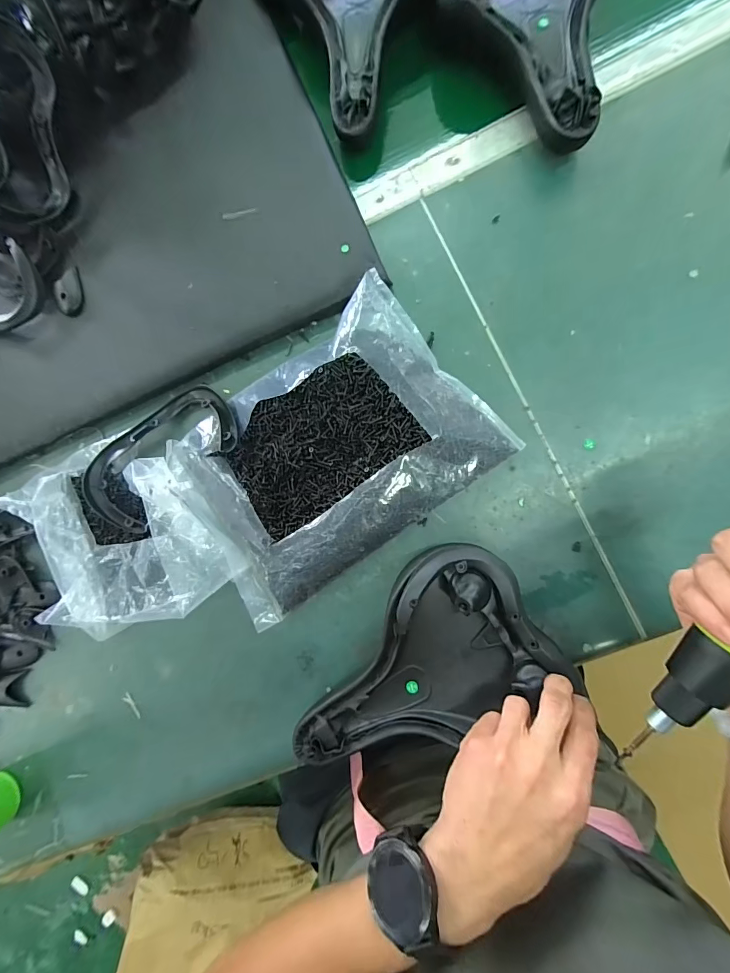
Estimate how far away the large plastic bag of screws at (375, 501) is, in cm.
38.6
